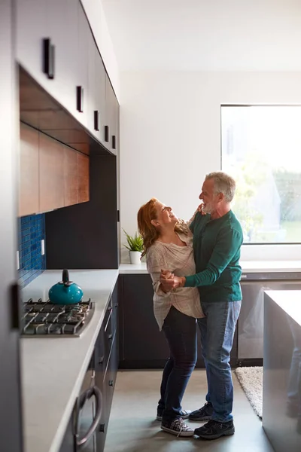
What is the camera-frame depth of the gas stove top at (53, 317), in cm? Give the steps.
Edge pixels: (22, 317), (91, 317)
Actual size parallel to the image plane ≈ 32.8 cm
Apparent size = 91 - 22 = 69 px
Focal length ≈ 530 px
Distance from the camera = focal length * actual size / apparent size = 530 * 32.8 / 69 = 251.9 cm
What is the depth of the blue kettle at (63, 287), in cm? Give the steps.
Edge pixels: (65, 269), (65, 304)
Actual size parallel to the image plane ≈ 18.9 cm
Apparent size = 304 - 269 = 35 px
Distance from the camera = focal length * actual size / apparent size = 530 * 18.9 / 35 = 286.2 cm
